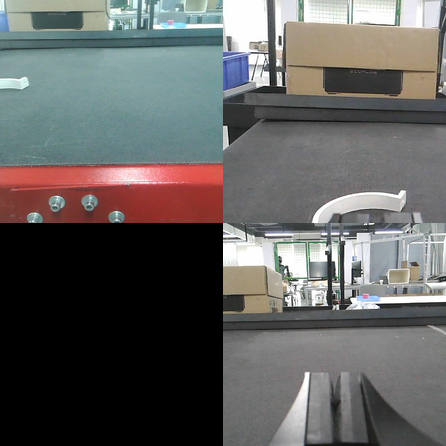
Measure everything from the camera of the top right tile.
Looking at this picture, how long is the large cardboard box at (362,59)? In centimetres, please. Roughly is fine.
47
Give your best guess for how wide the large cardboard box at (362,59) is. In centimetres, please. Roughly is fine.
22
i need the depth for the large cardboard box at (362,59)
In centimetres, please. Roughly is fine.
106
